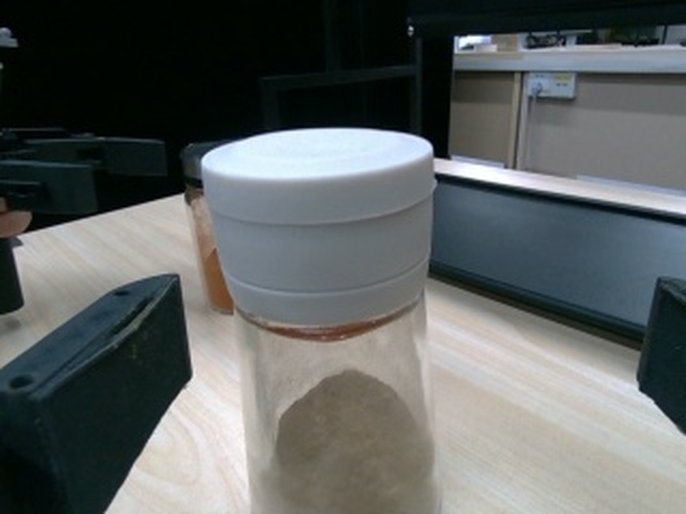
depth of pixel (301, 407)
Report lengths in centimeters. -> 11.7 centimeters
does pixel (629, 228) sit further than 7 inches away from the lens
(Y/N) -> Y
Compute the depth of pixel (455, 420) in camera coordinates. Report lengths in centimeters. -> 21.7 centimeters
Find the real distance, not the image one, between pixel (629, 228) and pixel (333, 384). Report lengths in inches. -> 15.2 inches
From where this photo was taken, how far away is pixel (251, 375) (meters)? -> 0.124 meters
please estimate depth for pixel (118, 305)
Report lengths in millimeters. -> 79 millimeters
